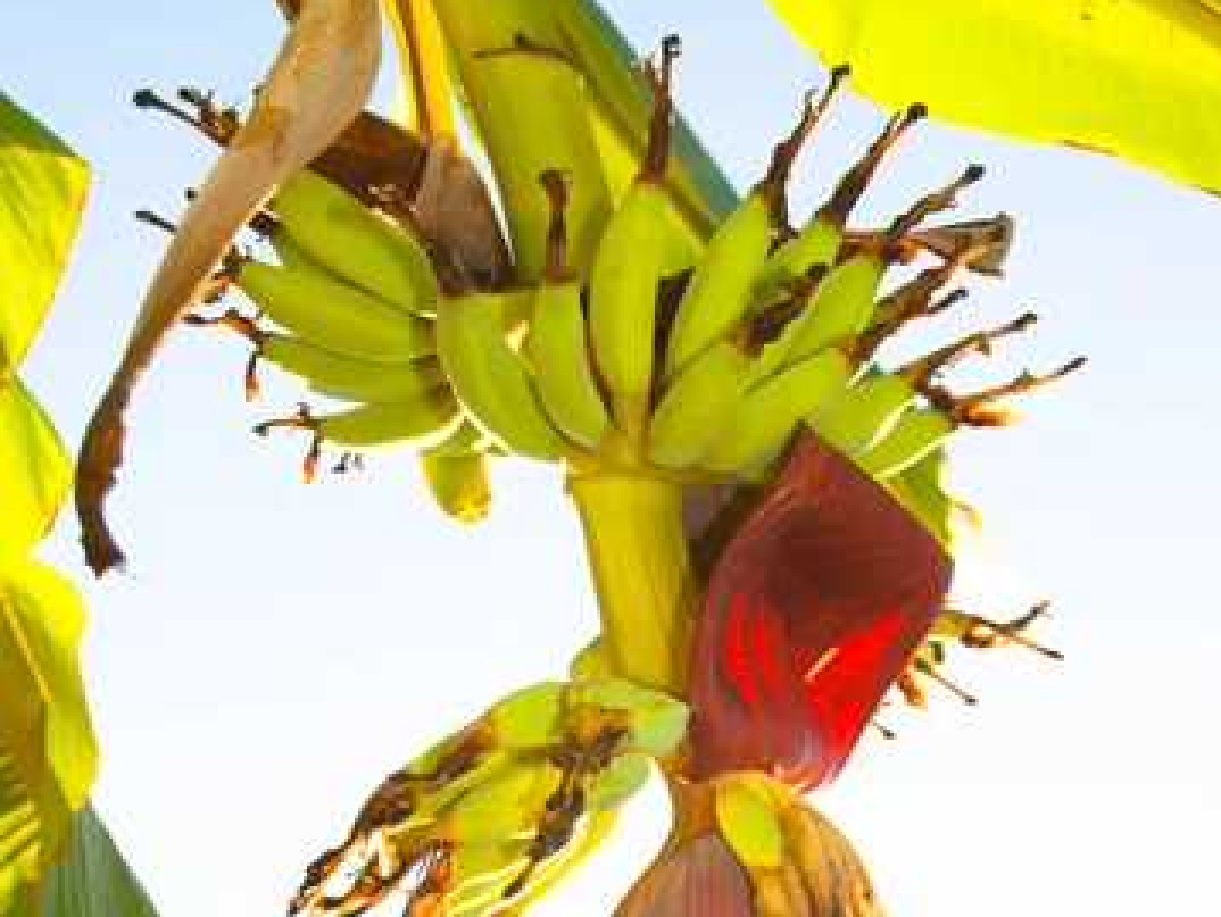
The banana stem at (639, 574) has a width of 4 cm.
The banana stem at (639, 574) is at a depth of 149 cm.
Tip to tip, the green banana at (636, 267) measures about 16 cm.
